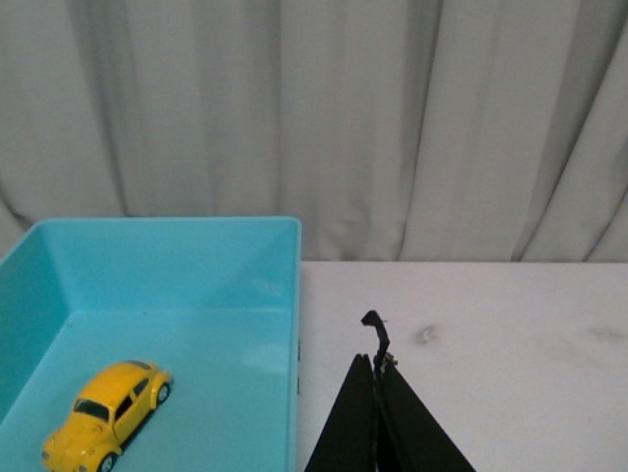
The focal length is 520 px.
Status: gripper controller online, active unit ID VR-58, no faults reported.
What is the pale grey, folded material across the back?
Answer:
It is a curtain.
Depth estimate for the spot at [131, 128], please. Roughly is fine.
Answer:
508 mm
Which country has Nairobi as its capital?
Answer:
Nairobi is the capital of Kenya.
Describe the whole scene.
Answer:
A blue open container holding a small yellow toy car sits on the left of a white surface. Pale grey curtains hang behind it, and a dark pointed gripper reaches in from the bottom edge. The right side of the surface is mostly empty apart from a few faint smudges.
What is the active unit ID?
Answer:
VR-58
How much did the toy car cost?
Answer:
Can't tell from the photo.
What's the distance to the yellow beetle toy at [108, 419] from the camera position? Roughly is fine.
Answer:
359 mm
